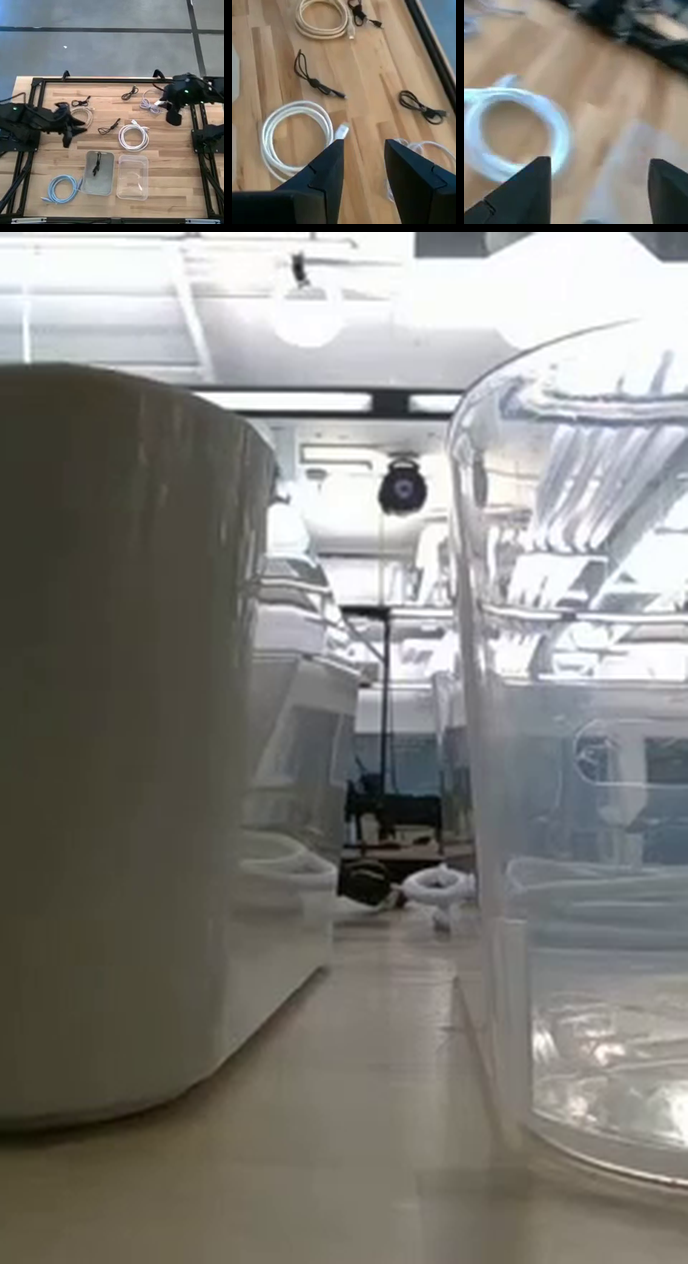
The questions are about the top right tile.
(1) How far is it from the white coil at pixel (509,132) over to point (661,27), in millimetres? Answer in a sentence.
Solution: The Euclidean distance from the white coil at pixel (509,132) to point (661,27) measures 457 millimetres.
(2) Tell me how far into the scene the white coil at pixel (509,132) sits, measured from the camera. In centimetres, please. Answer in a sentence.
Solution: Relative to the camera, the white coil at pixel (509,132) sits at a depth of 46.6 centimetres.
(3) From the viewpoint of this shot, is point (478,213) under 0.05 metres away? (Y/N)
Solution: N.
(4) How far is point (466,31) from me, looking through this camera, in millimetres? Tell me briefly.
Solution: Point (466,31) sits 536 millimetres from the camera.
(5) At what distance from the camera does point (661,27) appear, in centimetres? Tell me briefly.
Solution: Point (661,27) sits 76.5 centimetres from the camera.
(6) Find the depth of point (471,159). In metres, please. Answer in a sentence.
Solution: From the viewpoint of this photo, point (471,159) is 0.419 metres away.
